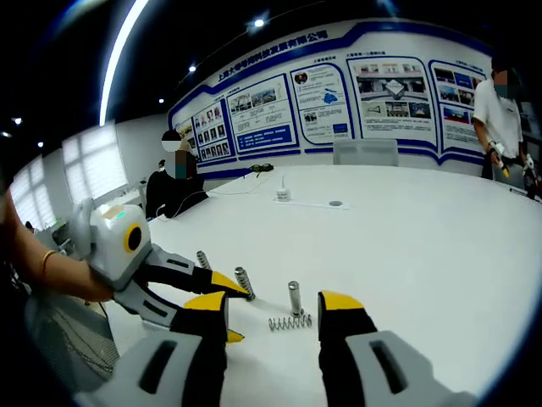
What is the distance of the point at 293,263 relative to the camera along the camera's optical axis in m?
0.297

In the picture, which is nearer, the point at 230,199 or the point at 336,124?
the point at 230,199

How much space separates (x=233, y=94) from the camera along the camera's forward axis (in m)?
2.462

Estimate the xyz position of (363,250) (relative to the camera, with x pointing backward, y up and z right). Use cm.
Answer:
(-28.6, -7.4, 16.1)

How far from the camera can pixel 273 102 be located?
2.184 metres

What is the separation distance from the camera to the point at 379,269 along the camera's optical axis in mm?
235

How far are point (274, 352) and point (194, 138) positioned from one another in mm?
4141

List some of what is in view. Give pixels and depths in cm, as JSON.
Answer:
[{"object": "spring", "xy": [290, 322], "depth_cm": 18.8}]

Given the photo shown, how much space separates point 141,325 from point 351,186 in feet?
2.337

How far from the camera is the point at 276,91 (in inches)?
81.84

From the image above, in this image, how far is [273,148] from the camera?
100.86 inches

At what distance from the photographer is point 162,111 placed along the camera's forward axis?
3595mm

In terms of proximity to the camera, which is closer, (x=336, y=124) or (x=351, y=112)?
(x=351, y=112)

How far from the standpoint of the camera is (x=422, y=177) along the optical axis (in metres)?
0.588

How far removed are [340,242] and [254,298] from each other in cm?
19.1

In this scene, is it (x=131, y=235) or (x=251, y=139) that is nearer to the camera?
(x=131, y=235)

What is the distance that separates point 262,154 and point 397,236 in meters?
2.637

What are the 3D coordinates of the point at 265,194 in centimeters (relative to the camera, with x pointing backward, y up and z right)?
(-68.5, 5.8, -3.4)
